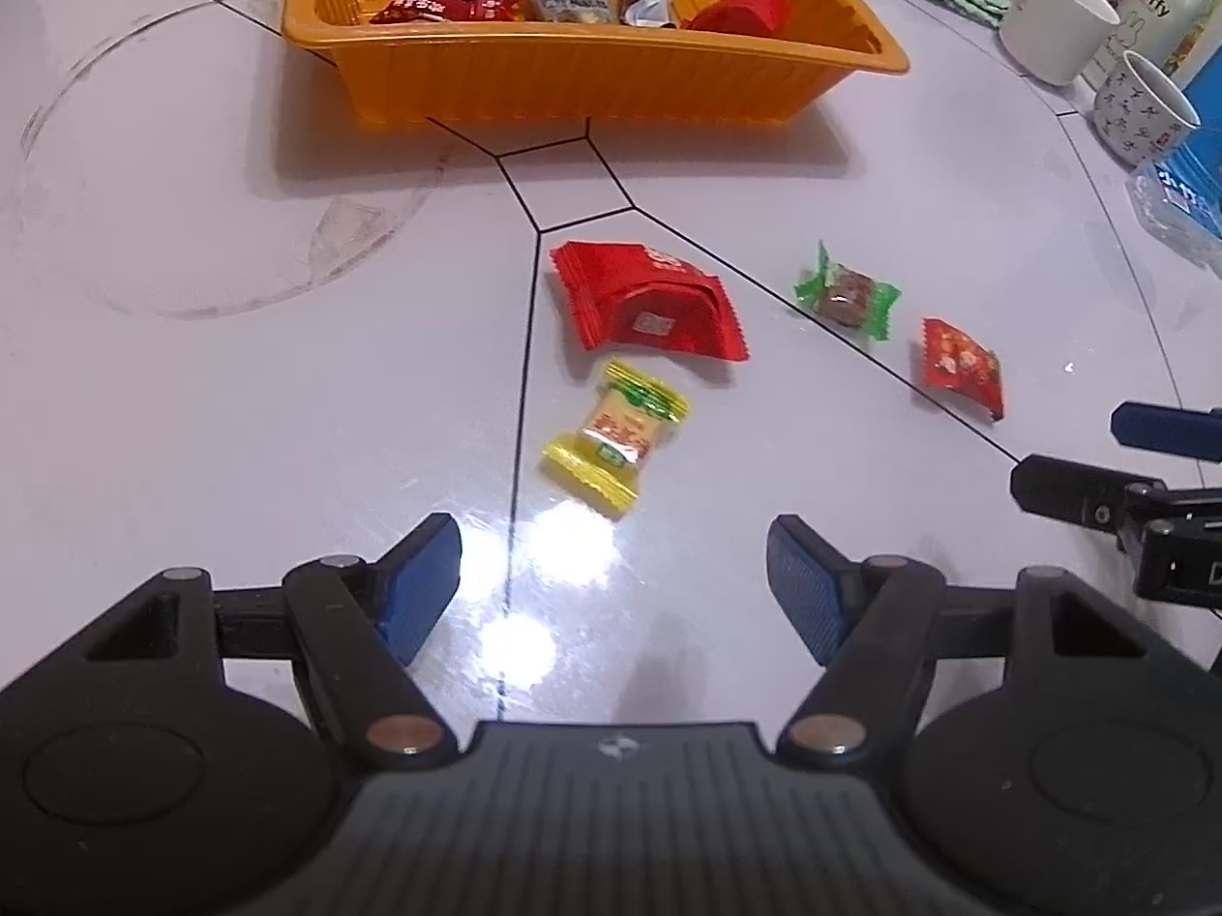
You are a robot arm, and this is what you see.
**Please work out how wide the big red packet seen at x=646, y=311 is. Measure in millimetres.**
35 mm

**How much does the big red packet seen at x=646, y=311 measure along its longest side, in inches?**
2.5 in

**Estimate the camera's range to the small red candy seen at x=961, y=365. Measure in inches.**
11.0 in

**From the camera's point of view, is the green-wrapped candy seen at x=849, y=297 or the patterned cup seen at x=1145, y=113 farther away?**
the patterned cup

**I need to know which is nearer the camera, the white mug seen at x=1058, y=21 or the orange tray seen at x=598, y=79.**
the orange tray

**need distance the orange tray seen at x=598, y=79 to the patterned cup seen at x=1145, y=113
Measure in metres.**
0.439 m

